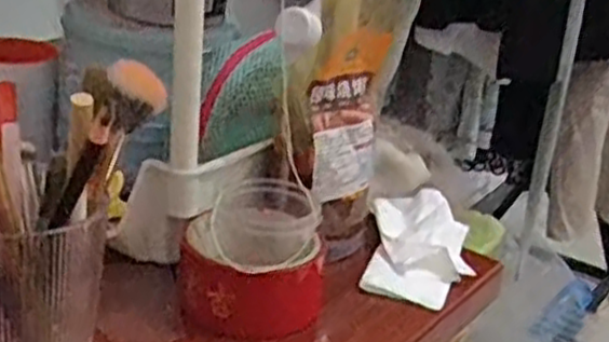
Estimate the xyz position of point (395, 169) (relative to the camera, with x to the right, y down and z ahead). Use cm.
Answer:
(12.1, -0.1, 111.4)

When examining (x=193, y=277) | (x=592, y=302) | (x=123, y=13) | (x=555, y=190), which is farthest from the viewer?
(x=592, y=302)

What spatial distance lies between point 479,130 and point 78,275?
1.049m

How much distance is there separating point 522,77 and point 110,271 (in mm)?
885

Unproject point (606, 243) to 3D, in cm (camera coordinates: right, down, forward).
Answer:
(73.1, 17.5, 202.7)

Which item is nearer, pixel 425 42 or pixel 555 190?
pixel 425 42

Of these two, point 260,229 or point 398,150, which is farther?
point 398,150

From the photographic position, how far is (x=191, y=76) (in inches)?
19.54

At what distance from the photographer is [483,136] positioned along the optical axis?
4.597 feet

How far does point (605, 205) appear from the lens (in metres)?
1.692

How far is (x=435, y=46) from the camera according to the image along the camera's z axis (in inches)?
50.98

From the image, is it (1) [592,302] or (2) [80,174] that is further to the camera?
(1) [592,302]

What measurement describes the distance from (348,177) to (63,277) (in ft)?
0.765

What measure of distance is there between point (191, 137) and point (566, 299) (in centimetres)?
162.0

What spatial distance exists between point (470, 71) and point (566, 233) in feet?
1.560

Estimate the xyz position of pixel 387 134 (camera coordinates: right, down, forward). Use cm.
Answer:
(11.2, -5.0, 113.9)

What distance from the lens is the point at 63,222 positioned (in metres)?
0.392

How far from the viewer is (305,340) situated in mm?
516

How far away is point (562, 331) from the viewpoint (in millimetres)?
1894

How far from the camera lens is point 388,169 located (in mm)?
1113

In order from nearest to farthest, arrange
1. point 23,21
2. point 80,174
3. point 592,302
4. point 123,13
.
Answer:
point 80,174 → point 123,13 → point 23,21 → point 592,302

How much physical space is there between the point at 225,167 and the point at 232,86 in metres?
0.053

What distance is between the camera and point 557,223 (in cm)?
162.0
